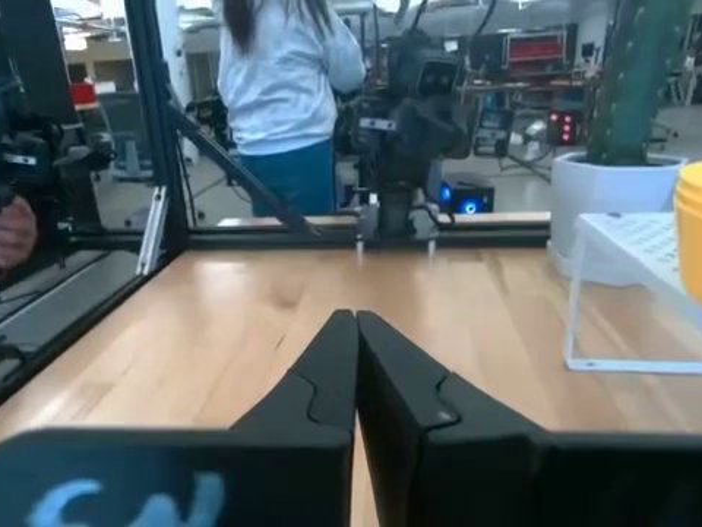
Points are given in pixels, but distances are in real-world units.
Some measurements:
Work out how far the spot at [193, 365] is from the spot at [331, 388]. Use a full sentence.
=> A string stretched from the spot at [193, 365] to the spot at [331, 388] would measure 438 millimeters.
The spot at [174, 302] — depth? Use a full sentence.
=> From the lens, the spot at [174, 302] is about 617 millimeters away.
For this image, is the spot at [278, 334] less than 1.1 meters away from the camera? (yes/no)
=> yes
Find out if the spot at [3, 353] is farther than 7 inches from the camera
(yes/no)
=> yes
